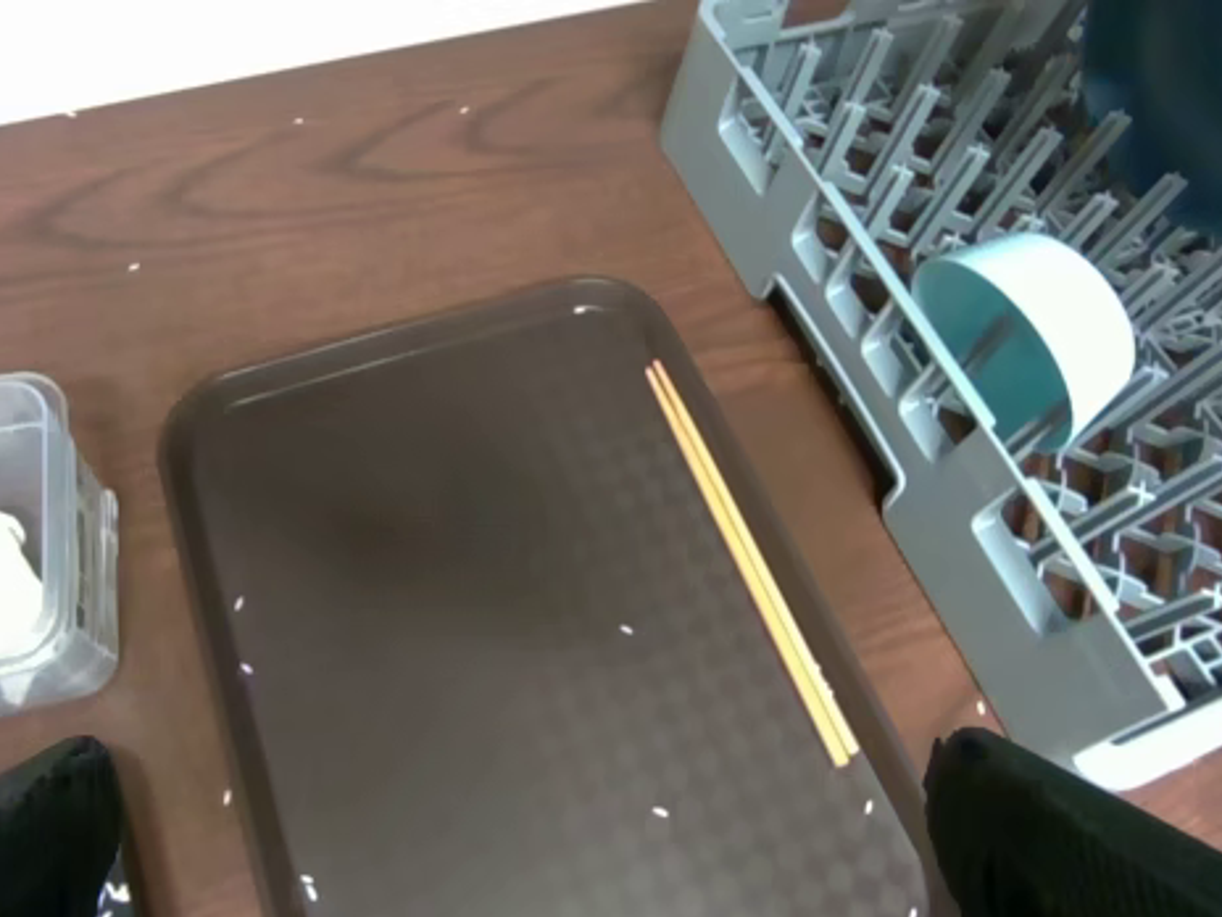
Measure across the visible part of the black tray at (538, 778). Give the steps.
Physical span: about 30.2 cm
Opposite edges: (229, 734), (814, 595)
Span in the image = sqrt((814 - 229)^2 + (734 - 595)^2) = 601 px
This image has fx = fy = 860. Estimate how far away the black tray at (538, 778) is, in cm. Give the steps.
Depth = focal length * physical span / span in the image = 860 * 30.2 / 601 = 43.2 cm
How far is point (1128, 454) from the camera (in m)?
0.486
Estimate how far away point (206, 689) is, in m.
0.414
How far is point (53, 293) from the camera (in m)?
0.511
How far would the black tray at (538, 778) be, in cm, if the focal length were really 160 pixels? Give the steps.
Depth = focal length * physical span / span in the image = 160 * 30.2 / 601 = 8.0 cm
